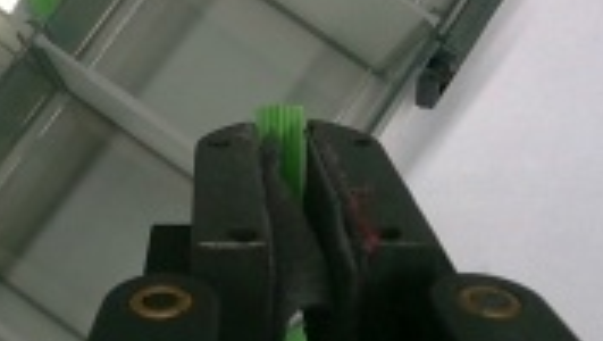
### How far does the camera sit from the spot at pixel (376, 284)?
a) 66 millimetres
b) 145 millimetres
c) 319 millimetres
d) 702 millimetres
a) 66 millimetres

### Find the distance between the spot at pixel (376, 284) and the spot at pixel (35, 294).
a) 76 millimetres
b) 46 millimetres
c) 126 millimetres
c) 126 millimetres

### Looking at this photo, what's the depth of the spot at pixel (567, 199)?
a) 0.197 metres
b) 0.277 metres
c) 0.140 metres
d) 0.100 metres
a) 0.197 metres

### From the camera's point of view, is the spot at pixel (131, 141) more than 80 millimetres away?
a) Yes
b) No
a) Yes

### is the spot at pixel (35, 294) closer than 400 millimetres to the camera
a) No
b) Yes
b) Yes

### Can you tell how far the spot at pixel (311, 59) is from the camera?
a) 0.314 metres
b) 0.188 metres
b) 0.188 metres

